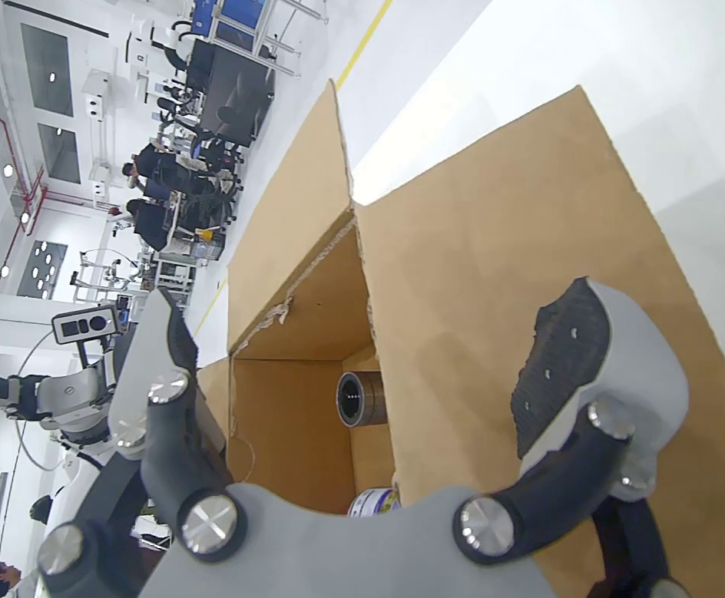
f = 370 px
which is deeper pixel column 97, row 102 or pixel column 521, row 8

Pixel column 97, row 102

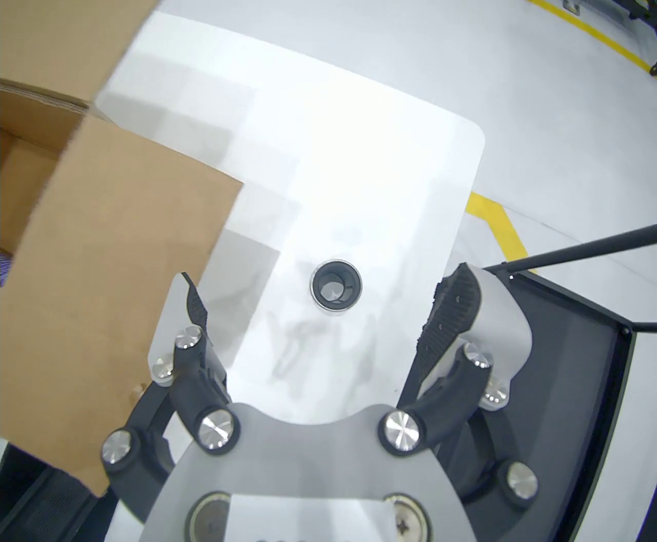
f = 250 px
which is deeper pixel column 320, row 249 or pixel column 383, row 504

Pixel column 320, row 249

